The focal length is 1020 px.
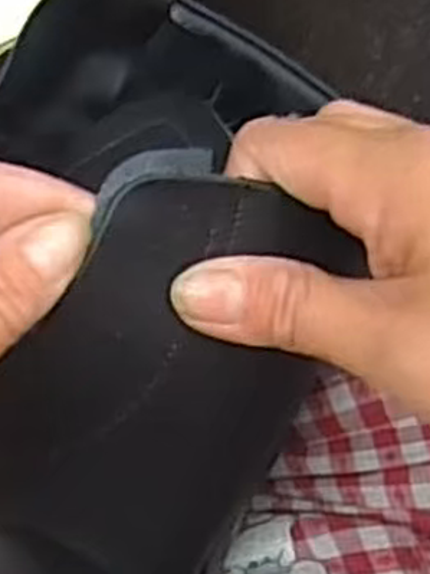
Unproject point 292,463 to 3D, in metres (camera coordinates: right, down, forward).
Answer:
(0.029, 0.068, 0.399)

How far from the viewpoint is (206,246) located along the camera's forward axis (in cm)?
26.4

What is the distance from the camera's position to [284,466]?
39.9cm

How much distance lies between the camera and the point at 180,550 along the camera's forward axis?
1.024ft

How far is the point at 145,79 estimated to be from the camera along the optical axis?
0.345m

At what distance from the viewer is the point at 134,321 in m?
0.262

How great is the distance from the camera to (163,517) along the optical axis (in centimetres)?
30.1

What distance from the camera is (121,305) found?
0.259 m

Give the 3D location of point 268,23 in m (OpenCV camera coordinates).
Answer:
(0.020, -0.098, 0.382)

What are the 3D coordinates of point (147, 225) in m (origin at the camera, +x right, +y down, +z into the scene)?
(-0.017, -0.015, 0.252)

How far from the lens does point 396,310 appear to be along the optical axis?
24.2 centimetres

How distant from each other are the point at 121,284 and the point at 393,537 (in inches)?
6.70

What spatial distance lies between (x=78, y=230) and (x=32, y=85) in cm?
10.3

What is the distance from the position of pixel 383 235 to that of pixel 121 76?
131 mm

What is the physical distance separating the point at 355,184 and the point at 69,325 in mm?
79

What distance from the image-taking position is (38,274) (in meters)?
0.241

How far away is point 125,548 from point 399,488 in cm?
12.3
